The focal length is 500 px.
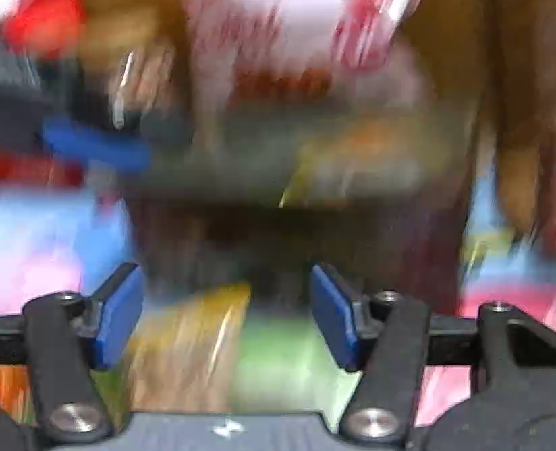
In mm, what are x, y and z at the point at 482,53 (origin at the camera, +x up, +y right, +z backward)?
(140, 178, -386)

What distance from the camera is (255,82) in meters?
0.406

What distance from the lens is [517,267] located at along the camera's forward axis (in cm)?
27.0

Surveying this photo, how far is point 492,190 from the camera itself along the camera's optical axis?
339 millimetres

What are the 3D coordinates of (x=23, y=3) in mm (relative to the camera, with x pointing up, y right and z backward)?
(201, -234, -387)

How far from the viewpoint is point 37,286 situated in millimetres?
333

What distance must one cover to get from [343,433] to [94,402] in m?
0.033

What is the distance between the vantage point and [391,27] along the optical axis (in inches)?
13.46

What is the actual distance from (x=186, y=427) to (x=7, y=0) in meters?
0.467

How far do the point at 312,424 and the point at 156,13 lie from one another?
508 millimetres

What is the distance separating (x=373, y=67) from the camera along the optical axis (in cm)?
35.5

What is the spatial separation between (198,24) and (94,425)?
0.402m

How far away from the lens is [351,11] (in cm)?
34.8

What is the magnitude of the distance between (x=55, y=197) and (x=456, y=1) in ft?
1.331

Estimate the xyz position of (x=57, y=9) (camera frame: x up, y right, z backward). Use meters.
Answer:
(0.198, -0.204, -0.403)

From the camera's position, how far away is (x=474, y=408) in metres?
0.060

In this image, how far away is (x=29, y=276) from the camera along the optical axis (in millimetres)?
345

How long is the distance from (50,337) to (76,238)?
328mm
